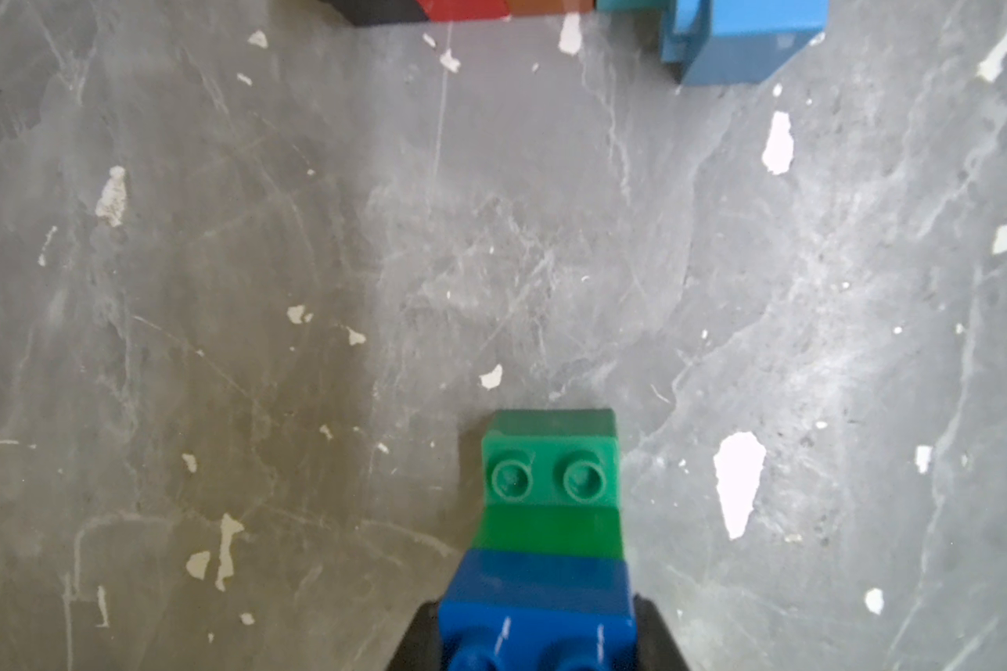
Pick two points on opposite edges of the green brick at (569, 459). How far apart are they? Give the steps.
True size ~ 3.0 cm
Edges: (483, 459), (618, 459)
Apparent size = 618 - 483 = 135 px
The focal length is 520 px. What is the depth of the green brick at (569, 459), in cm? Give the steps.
Distance from the camera = focal length * true size / apparent size = 520 * 3.0 / 135 = 11.6 cm
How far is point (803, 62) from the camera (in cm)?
11.7
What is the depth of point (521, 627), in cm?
8.1
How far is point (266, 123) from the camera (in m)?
0.134
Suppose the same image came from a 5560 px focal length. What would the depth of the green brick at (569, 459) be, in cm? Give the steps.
Distance from the camera = focal length * true size / apparent size = 5560 * 3.0 / 135 = 123.6 cm
